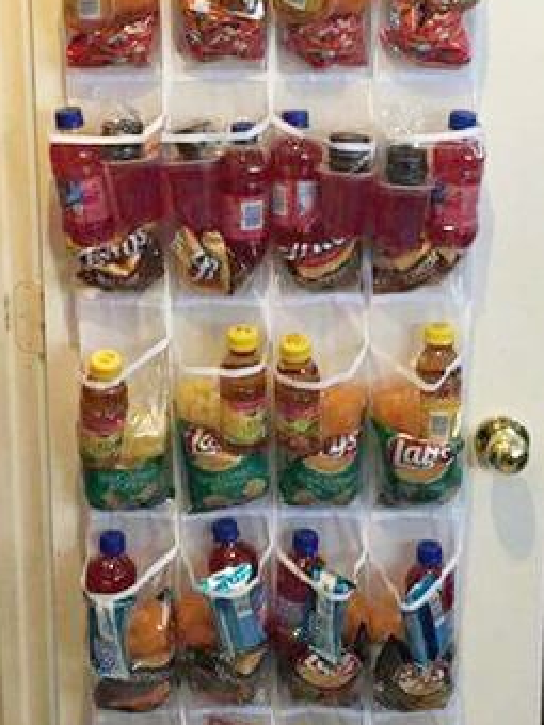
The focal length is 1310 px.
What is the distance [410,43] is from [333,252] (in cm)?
24

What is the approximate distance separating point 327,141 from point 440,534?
48cm

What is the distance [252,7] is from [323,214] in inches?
9.2

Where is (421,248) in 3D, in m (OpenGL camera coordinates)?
(0.16, 0.12, -1.42)

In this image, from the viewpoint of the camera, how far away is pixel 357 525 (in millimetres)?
1550

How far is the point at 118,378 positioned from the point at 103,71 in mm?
339

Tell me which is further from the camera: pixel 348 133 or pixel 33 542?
pixel 33 542

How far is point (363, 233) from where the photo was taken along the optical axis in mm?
1422

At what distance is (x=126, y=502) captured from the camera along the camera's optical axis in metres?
1.51

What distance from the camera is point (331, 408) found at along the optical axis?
1471mm

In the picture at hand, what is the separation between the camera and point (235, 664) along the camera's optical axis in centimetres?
156

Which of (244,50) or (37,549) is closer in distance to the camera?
(244,50)

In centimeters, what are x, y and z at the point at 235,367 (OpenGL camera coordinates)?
(-4, 0, -146)

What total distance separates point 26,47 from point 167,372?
1.30ft

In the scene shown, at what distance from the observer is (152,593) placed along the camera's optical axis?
1.56 metres

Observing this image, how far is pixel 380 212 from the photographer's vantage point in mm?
1401

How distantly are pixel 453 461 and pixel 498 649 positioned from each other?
0.90 feet

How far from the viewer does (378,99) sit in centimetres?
140

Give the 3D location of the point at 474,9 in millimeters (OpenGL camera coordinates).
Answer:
(216, 376, -1365)

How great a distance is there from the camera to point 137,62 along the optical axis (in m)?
1.39

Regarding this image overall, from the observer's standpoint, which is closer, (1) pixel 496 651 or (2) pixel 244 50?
(2) pixel 244 50
